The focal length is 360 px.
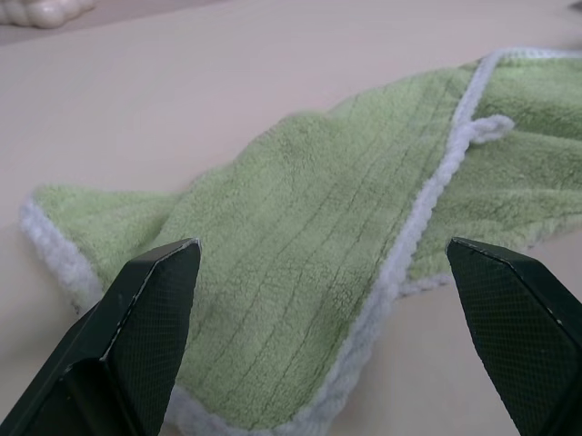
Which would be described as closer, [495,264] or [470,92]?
[495,264]

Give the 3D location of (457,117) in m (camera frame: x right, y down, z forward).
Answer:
(0.095, -0.058, 0.203)

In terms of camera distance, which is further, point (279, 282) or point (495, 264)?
point (279, 282)

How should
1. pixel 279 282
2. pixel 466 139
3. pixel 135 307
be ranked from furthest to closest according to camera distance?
pixel 466 139
pixel 279 282
pixel 135 307

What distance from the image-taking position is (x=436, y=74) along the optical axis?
0.239 meters

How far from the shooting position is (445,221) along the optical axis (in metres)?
0.165

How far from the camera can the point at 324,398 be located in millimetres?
113

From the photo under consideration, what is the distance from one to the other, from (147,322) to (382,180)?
0.135m

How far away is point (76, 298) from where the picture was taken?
132mm

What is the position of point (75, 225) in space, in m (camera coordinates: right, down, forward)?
(-0.091, 0.003, 0.151)

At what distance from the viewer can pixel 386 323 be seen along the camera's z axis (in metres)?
0.130

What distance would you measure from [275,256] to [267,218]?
20 millimetres

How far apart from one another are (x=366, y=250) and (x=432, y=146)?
0.263 ft

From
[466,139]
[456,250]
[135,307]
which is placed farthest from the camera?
[466,139]

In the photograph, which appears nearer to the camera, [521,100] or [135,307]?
[135,307]

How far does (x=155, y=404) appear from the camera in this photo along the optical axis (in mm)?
69

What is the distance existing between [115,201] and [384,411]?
14.4 cm

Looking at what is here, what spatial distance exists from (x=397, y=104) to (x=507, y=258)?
16.3cm

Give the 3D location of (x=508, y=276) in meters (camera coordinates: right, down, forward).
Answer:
(0.046, 0.012, 0.074)

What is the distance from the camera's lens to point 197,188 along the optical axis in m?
0.161

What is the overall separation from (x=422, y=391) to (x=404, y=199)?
3.24 inches

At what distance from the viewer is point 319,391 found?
11.5 centimetres

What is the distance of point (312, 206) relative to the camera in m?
0.164
